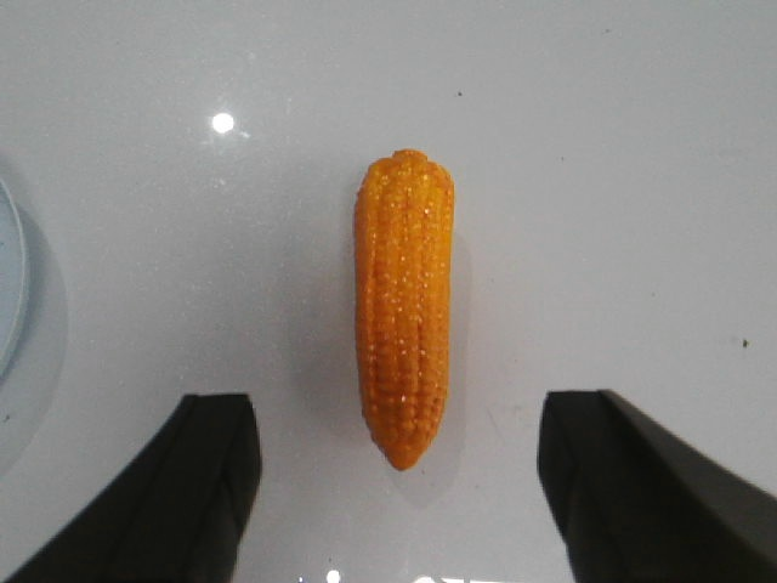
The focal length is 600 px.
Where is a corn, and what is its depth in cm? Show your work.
Position in the image: (403, 218)
Opposite edges: (395, 468), (406, 150)
Span in pixels = sqrt((406 - 395)**2 + (468 - 150)**2) = 318 px
Actual span ~ 13.9 cm
Distance = focal length * actual span / span in pixels = 600 * 13.9 / 318 = 26.2 cm
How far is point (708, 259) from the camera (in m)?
0.302
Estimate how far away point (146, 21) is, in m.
0.329
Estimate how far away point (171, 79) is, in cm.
32.0
